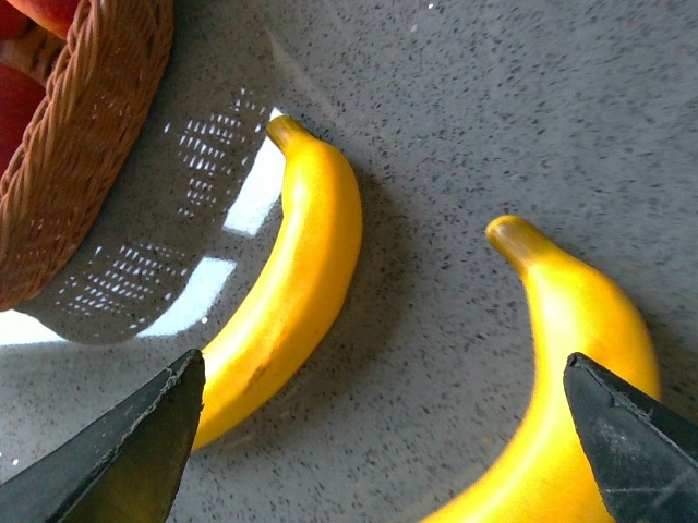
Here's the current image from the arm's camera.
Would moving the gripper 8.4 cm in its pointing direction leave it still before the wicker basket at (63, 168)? yes
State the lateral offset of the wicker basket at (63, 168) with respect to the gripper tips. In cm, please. left: 16.1 cm
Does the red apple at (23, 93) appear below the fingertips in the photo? no
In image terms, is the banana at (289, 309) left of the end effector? yes
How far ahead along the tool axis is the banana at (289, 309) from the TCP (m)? about 0.075 m
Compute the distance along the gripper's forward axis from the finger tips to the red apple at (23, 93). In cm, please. about 17.2 cm
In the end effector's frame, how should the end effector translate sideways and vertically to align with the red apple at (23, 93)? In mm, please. left: 185 mm, then up: 34 mm
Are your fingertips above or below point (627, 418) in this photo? above
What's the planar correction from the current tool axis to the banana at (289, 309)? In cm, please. left: 3.4 cm, then down: 3.9 cm
